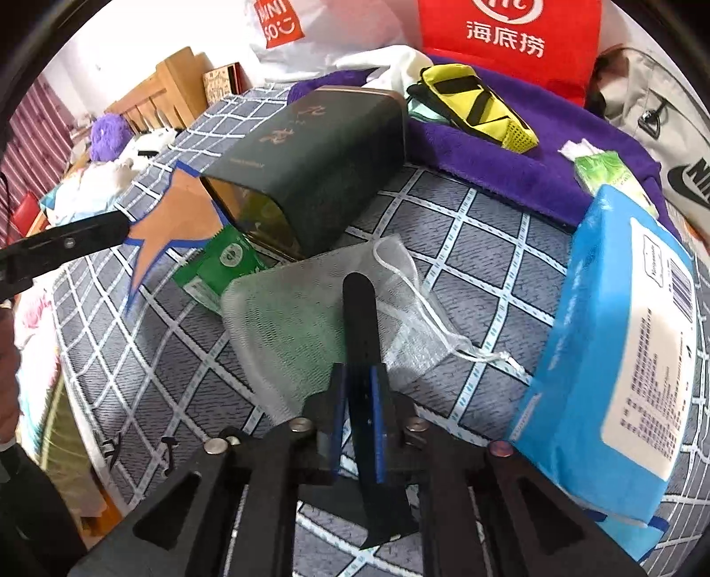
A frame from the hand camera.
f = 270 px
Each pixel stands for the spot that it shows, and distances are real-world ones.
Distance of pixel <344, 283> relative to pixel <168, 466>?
~16.0 cm

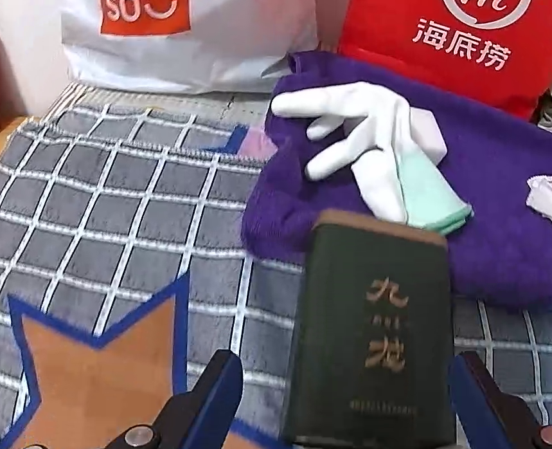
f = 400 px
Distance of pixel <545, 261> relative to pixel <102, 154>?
~38.4 cm

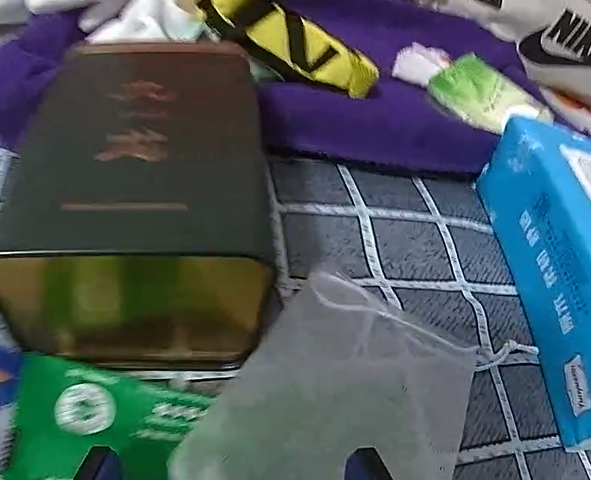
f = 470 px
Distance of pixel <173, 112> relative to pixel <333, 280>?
~9.2 cm

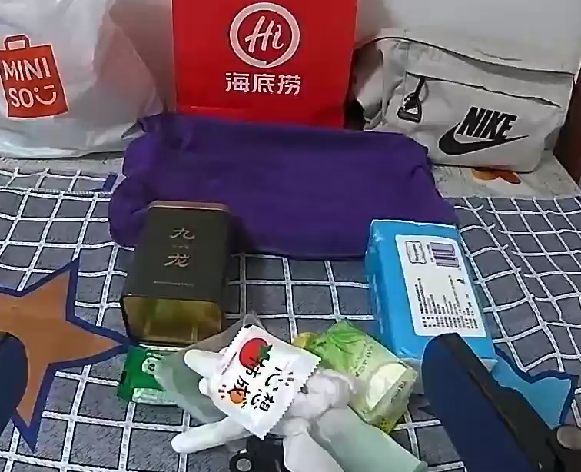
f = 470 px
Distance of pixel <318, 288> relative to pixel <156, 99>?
~34.2 cm

